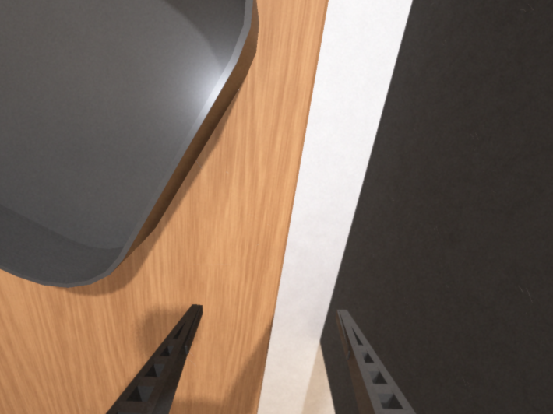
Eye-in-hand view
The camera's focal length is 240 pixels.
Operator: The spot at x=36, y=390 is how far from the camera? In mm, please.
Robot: 239 mm
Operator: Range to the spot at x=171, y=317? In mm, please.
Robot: 209 mm
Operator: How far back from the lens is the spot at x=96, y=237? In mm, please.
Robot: 177 mm
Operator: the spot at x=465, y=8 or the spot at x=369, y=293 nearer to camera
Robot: the spot at x=465, y=8
